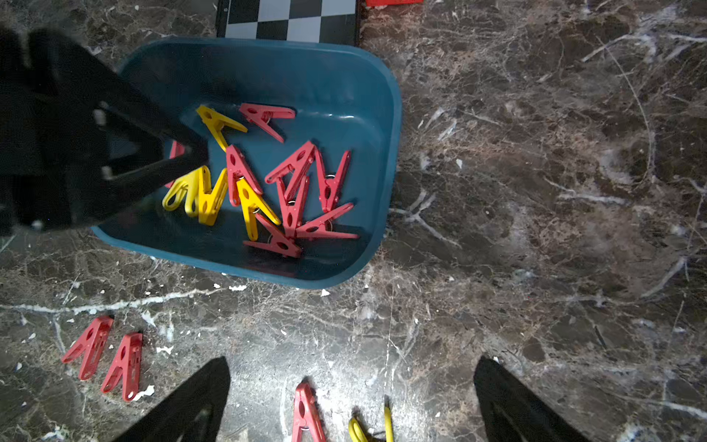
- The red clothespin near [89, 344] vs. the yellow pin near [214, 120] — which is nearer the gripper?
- the yellow pin
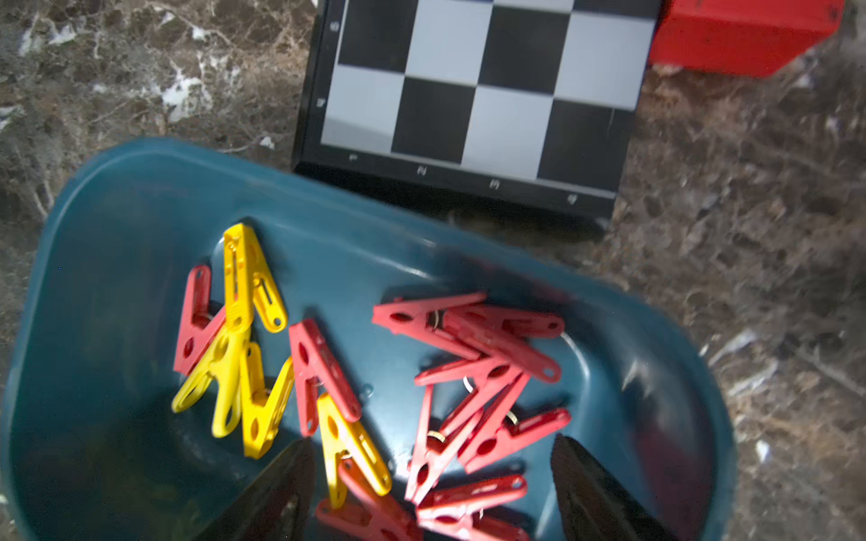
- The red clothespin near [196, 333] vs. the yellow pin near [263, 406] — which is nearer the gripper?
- the yellow pin
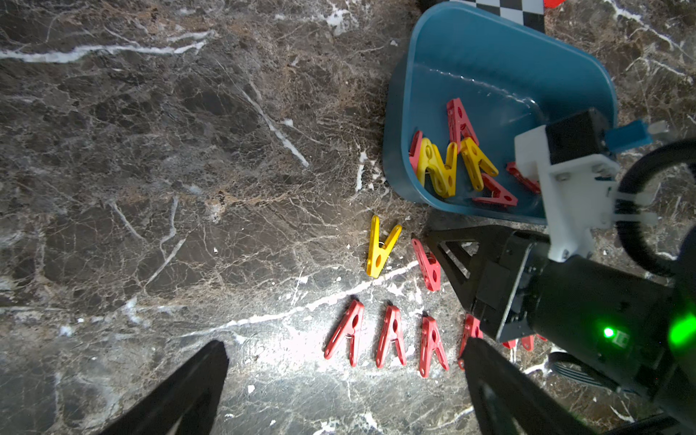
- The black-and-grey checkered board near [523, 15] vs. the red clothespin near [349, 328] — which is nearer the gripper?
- the red clothespin
